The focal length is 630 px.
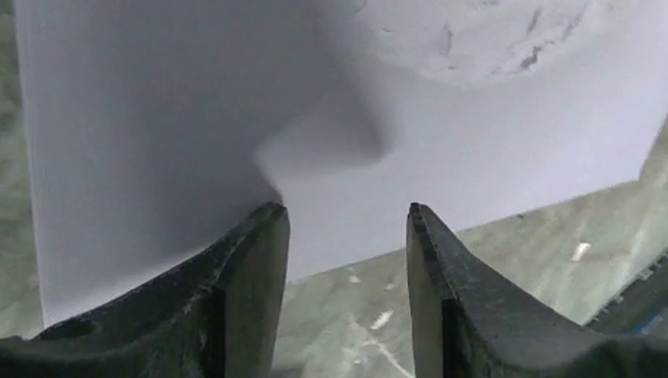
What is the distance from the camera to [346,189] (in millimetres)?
161

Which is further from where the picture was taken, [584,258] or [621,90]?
[584,258]

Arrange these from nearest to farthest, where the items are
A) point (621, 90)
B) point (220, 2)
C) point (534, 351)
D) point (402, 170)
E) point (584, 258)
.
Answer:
point (534, 351)
point (220, 2)
point (402, 170)
point (621, 90)
point (584, 258)

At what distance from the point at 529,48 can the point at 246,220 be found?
91mm

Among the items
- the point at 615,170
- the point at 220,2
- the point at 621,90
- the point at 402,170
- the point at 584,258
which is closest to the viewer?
the point at 220,2

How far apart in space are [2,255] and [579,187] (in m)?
0.189

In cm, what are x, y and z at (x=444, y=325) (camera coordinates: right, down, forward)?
(1.5, 1.8, 8.3)

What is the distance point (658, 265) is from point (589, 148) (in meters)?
0.153

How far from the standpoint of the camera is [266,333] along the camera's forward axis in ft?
0.441

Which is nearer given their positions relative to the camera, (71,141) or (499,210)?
(71,141)

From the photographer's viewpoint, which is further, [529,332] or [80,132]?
[80,132]

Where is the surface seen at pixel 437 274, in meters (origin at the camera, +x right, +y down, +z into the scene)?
(0.016, 0.013, 0.099)

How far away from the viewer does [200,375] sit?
0.271 ft

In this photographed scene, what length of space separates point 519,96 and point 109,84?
4.50 inches

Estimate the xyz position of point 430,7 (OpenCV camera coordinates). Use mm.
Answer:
(22, -41, 138)

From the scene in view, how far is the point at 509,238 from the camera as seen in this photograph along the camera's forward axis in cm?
22.5

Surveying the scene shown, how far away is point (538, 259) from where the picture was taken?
247 millimetres

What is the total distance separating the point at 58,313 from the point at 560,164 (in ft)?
0.523

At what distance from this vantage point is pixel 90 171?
0.121 meters

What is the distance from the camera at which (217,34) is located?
0.116 meters

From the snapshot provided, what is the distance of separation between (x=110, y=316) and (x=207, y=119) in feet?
0.171

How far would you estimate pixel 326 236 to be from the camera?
0.554ft

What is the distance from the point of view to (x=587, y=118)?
204 millimetres
